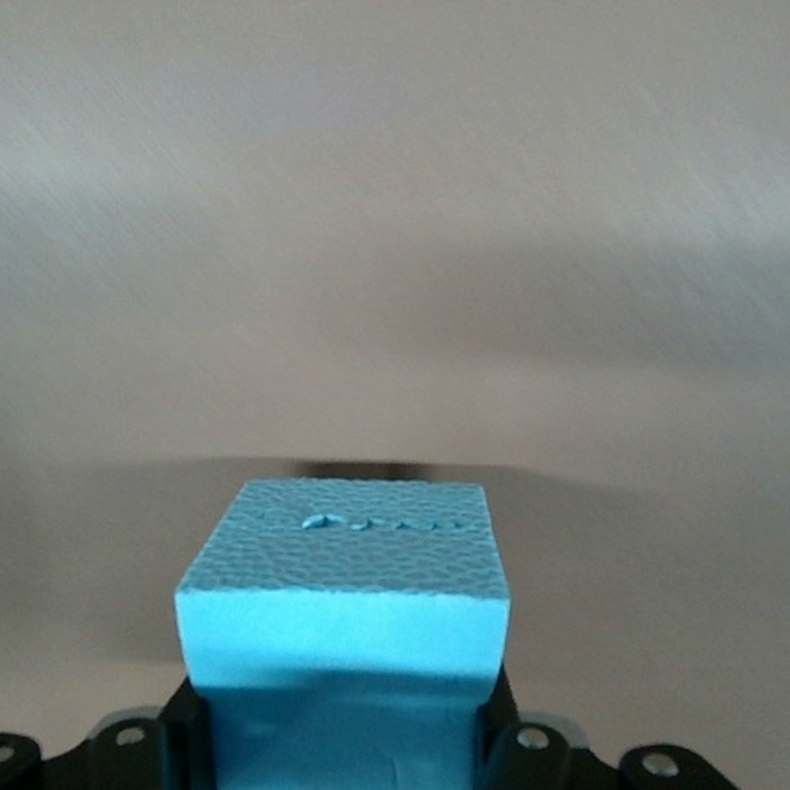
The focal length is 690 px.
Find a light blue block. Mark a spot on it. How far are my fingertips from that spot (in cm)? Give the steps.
Where the fingertips would meet: pixel (352, 697), depth ≈ 16.4 cm
Light blue block: pixel (345, 605), depth ≈ 12.1 cm
Forward = object depth - fingertip depth = 12.1 - 16.4 = -4.3 cm
Right of the fingertips ≈ 0.1 cm
Down from the fingertips ≈ -3.3 cm
Total distance = √(forward² + right² + down²) = √((-4.3)² + 0.1² + (-3.3)²) = 5.4 cm
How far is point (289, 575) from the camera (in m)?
0.126
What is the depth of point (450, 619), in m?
0.122
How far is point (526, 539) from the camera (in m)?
0.202
